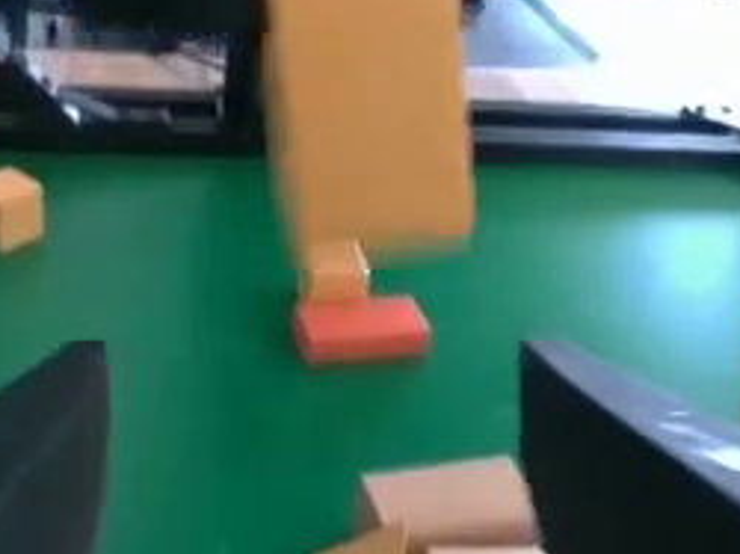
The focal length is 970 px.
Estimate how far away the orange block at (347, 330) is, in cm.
47.4
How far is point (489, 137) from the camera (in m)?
0.642
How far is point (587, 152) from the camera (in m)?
0.643
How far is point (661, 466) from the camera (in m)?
0.078
